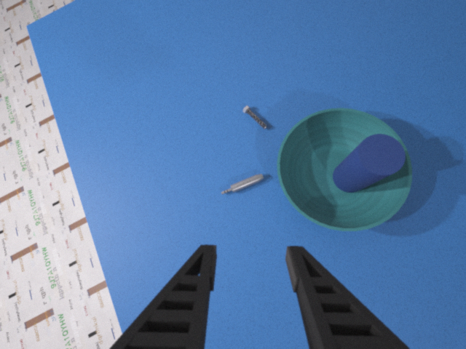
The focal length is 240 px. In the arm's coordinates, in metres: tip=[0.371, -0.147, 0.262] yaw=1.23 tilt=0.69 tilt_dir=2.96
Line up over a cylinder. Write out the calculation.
Cylinder: at (369, 163)
Spot straight below the gripper: (261, 241)
Gap right in the image ≈ 0.093 m
Gap up in the image ≈ 0.067 m
Image right, in the arm's axes = (cos(yaw), sin(yaw)) = (cos(1.23), sin(1.23)) = (0.334, 0.942)
Image up, in the arm's axes = (-sin(yaw), cos(yaw)) = (-0.942, 0.334)
Move = gap right × image right + gap up × image up = 0.093 × (0.334, 0.942) + 0.067 × (-0.942, 0.334) = (-0.032, 0.110) m
New position = tip + move = (0.371, -0.147) + (-0.032, 0.110) = (0.339, -0.037) m
Length of the move = √((-0.032)² + 0.110²) = 0.115 m
Lined up to begin with (within 0.02 m)? 0.115 ≥ 0.02, so no
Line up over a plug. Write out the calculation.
Plug: at (245, 183)
Spot straight below the gripper: (261, 241)
Gap right in the image ≈ -0.018 m
Gap up in the image ≈ 0.067 m
Image right, in the arm's axes = (cos(yaw), sin(yaw)) = (cos(1.23), sin(1.23)) = (0.334, 0.942)
Image up, in the arm's axes = (-sin(yaw), cos(yaw)) = (-0.942, 0.334)
Move = gap right × image right + gap up × image up = -0.018 × (0.334, 0.942) + 0.067 × (-0.942, 0.334) = (-0.069, 0.005) m
New position = tip + move = (0.371, -0.147) + (-0.069, 0.005) = (0.302, -0.142) m
Length of the move = √((-0.069)² + 0.005²) = 0.069 m
Lined up to begin with (within 0.02 m)? 0.069 ≥ 0.02, so no
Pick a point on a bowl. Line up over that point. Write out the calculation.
Bowl: at (319, 161)
Spot straight below the gripper: (261, 241)
Gap right in the image ≈ 0.072 m
Gap up in the image ≈ 0.094 m
Image right, in the arm's axes = (cos(yaw), sin(yaw)) = (cos(1.23), sin(1.23)) = (0.334, 0.942)
Image up, in the arm's axes = (-sin(yaw), cos(yaw)) = (-0.942, 0.334)
Move = gap right × image right + gap up × image up = 0.072 × (0.334, 0.942) + 0.094 × (-0.942, 0.334) = (-0.065, 0.099) m
New position = tip + move = (0.371, -0.147) + (-0.065, 0.099) = (0.306, -0.048) m
Length of the move = √((-0.065)² + 0.099²) = 0.118 m
Lined up to begin with (within 0.02 m)? 0.118 ≥ 0.02, so no
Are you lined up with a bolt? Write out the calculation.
Bolt: at (255, 117)
Spot straight below the gripper: (261, 241)
Gap right in the image ≈ -0.006 m
Gap up in the image ≈ 0.156 m
Image right, in the arm's axes = (cos(yaw), sin(yaw)) = (cos(1.23), sin(1.23)) = (0.334, 0.942)
Image up, in the arm's axes = (-sin(yaw), cos(yaw)) = (-0.942, 0.334)
Move = gap right × image right + gap up × image up = -0.006 × (0.334, 0.942) + 0.156 × (-0.942, 0.334) = (-0.149, 0.046) m
New position = tip + move = (0.371, -0.147) + (-0.149, 0.046) = (0.222, -0.101) m
Length of the move = √((-0.149)² + 0.046²) = 0.156 m
Lined up (within 0.02 m)? 0.156 ≥ 0.02, so no
